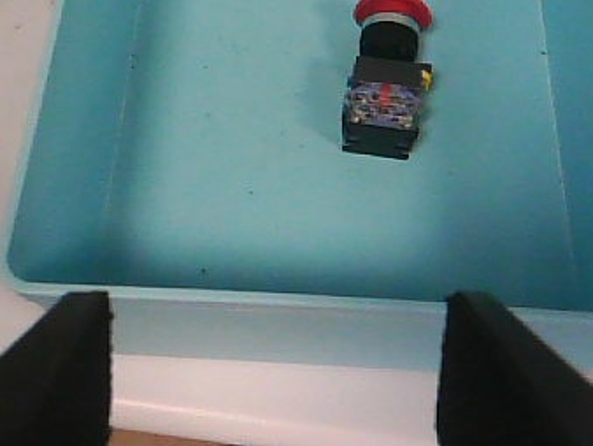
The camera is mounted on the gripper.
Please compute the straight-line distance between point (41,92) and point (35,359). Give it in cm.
23.8

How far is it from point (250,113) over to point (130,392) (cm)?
14.4

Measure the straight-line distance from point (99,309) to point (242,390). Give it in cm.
27.5

